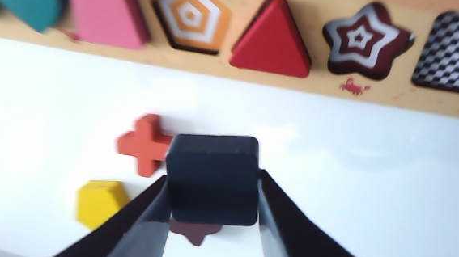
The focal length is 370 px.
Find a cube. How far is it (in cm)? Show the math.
Pixel: (213, 179)
Edges: (167, 178), (258, 181)
Span in the image = √((258 − 167)² + (181 − 178)²) = 91 px
Real span ≈ 3.0 cm
Distance from the camera = focal length × real span / span in the image = 370 × 3.0 / 91 = 12.2 cm
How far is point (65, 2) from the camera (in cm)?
18.2
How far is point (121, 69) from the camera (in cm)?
20.2
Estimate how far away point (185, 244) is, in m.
0.235
